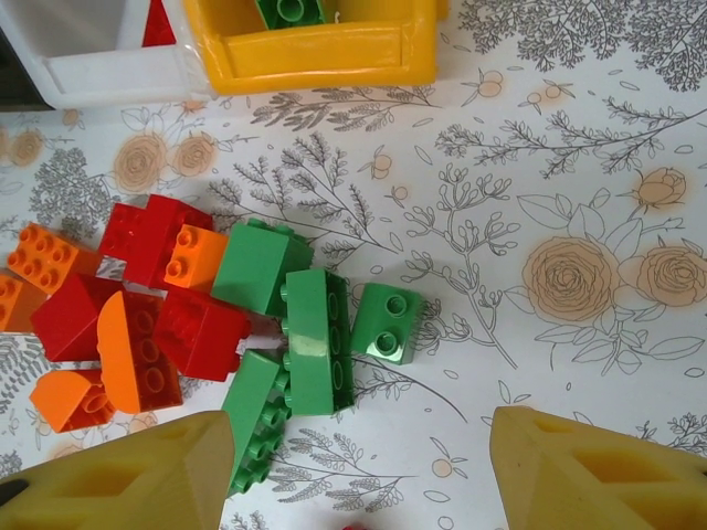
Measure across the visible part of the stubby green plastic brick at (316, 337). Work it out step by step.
Real size ≈ 6.2 cm
Edges: (312, 269), (321, 414)
Apparent size = √((321 - 312)² + (414 - 269)²) = 145 px
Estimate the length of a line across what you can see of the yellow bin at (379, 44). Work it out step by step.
Real size ≈ 11.6 cm
Edges: (201, 47), (434, 47)
Apparent size = 434 - 201 = 233 px
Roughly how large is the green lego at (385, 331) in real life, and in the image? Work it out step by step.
Real size ≈ 3.0 cm
Edges: (379, 358), (396, 288)
Apparent size = √((396 - 379)² + (358 - 288)²) = 72 px
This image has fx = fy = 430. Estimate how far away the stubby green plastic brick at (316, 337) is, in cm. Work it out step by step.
Distance from the camera = focal length · real size / apparent size = 430 · 6.2 / 145 = 18.4 cm
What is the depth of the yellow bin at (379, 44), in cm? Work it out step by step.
Distance from the camera = focal length · real size / apparent size = 430 · 11.6 / 233 = 21.4 cm
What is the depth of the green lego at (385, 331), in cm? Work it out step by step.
Distance from the camera = focal length · real size / apparent size = 430 · 3.0 / 72 = 17.9 cm
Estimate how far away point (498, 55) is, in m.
0.222
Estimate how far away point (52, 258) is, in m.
0.251
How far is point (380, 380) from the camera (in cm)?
20.8
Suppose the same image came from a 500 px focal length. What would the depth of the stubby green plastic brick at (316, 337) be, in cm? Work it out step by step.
Distance from the camera = focal length · real size / apparent size = 500 · 6.2 / 145 = 21.4 cm
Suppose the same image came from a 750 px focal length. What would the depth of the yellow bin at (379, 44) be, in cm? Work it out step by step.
Distance from the camera = focal length · real size / apparent size = 750 · 11.6 / 233 = 37.3 cm
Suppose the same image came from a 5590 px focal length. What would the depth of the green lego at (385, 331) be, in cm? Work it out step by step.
Distance from the camera = focal length · real size / apparent size = 5590 · 3.0 / 72 = 232.9 cm
